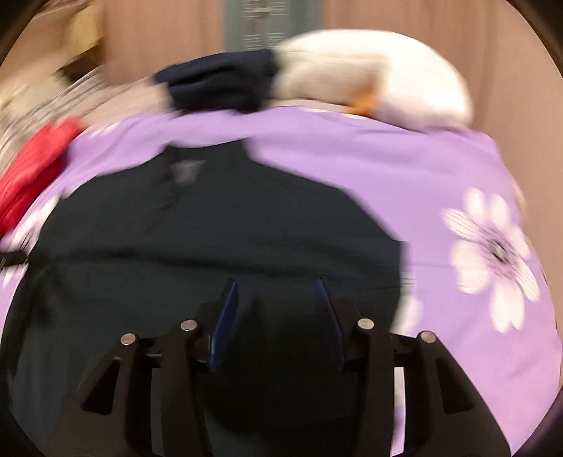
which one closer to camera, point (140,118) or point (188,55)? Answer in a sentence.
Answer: The nearer one is point (140,118).
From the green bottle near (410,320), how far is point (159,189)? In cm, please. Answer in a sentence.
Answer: This image doesn't seem to have a green bottle in it.
